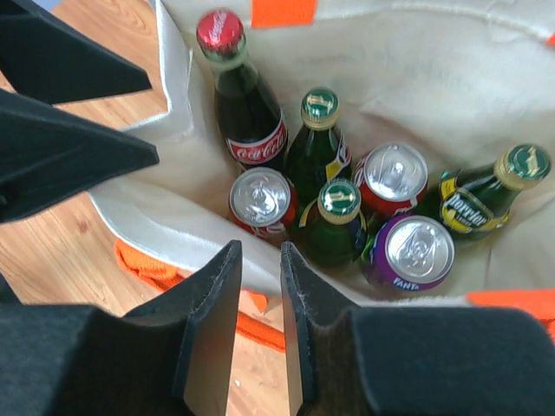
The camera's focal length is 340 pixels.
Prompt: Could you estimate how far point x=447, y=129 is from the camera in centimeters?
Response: About 26.1 cm

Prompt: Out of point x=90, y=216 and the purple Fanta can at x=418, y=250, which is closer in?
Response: The purple Fanta can at x=418, y=250

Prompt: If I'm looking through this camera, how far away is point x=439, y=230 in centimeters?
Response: About 27.6 cm

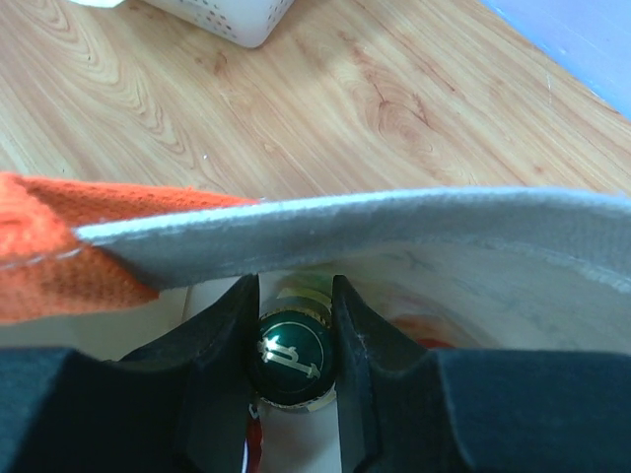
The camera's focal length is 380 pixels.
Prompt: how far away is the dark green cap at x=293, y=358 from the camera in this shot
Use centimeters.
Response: About 10.8 cm

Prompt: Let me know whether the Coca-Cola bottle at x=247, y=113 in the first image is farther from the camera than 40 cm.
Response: No

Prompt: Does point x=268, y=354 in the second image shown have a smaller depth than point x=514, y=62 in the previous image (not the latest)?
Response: Yes

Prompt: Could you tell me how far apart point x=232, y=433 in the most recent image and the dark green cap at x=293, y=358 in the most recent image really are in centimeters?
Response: About 3.0 cm

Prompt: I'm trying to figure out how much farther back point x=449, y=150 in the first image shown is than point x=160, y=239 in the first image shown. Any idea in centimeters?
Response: About 9.6 cm

